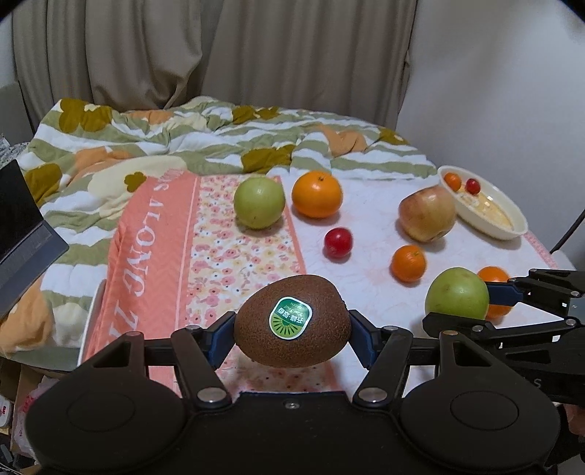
Seen from the camera, of the point at (238, 72) and the kiwi at pixel (292, 325) the further one is the point at (238, 72).
In this photo, of the point at (295, 239) and the point at (302, 467), the more distant one is the point at (295, 239).
The kiwi at pixel (292, 325) lies at a distance from the point at (302, 467) of about 0.085 m.
Along the camera's viewing axis, the point at (278, 348) is 0.124 m out.
The camera is separated from the point at (78, 179) by 0.578 m.
The distance between the camera and the point at (264, 185) comes out to 0.273 m.
